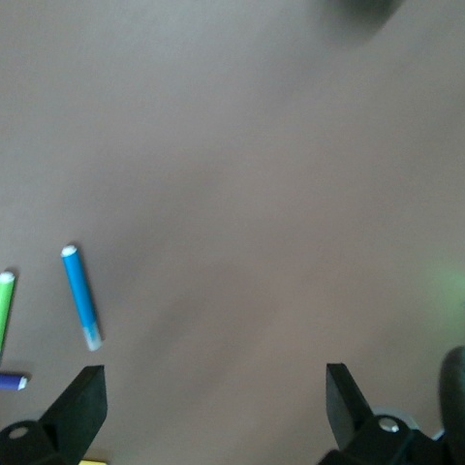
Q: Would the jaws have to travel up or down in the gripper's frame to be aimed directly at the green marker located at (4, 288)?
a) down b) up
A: a
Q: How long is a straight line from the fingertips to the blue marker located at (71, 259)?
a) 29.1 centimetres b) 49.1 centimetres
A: a
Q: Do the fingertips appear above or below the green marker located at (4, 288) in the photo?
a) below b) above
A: a
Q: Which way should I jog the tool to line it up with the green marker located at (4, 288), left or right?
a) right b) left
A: b
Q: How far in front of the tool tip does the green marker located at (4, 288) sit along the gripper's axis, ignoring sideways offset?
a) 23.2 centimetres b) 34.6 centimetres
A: a
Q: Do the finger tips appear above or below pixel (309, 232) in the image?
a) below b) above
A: a
